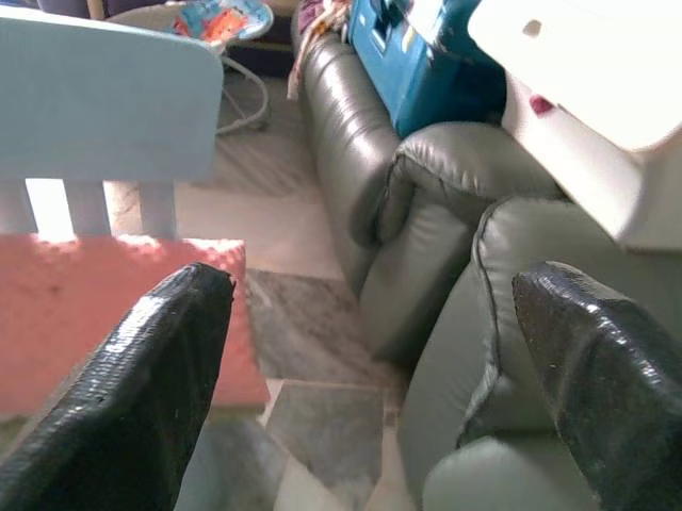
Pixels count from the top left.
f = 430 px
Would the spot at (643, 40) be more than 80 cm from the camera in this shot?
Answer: no
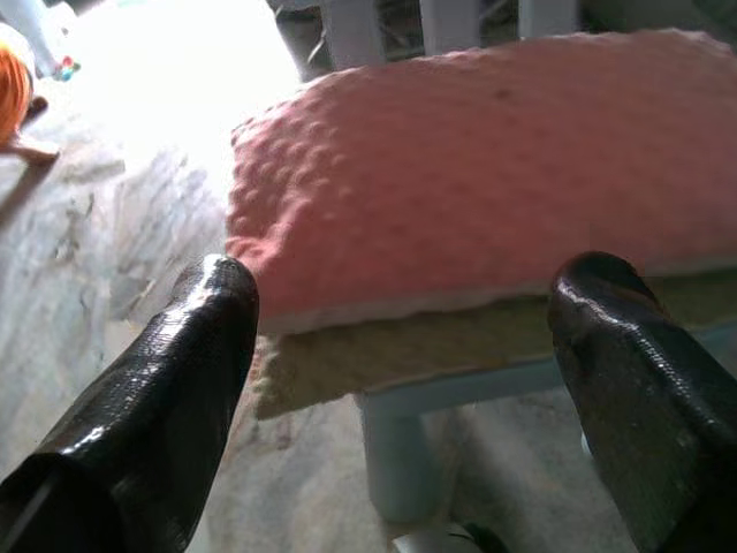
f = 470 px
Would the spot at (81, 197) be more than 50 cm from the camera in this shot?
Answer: yes
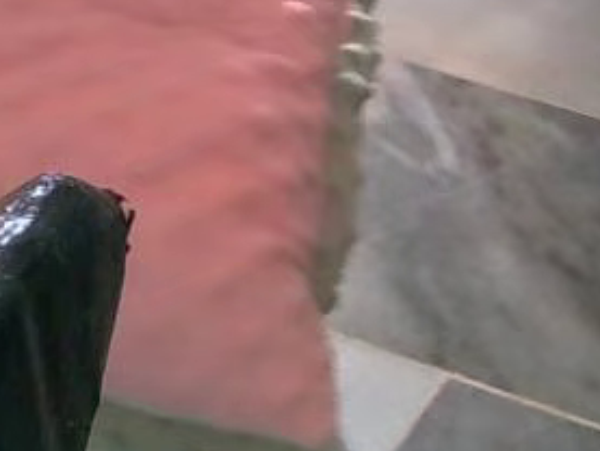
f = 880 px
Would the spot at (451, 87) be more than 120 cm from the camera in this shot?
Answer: no
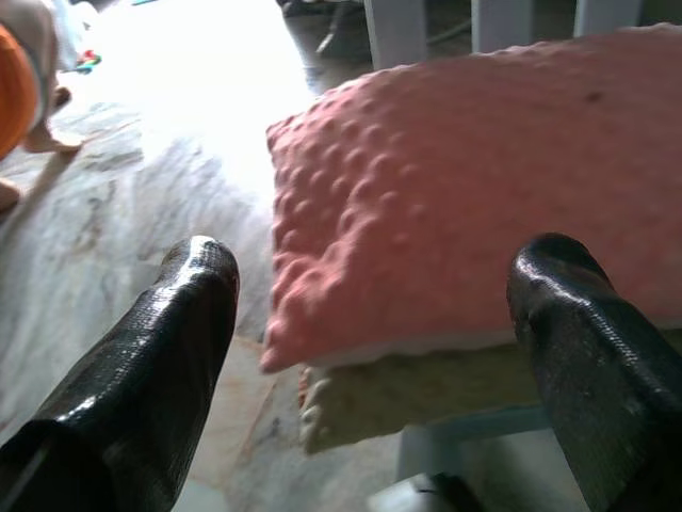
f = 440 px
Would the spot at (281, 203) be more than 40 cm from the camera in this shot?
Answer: no
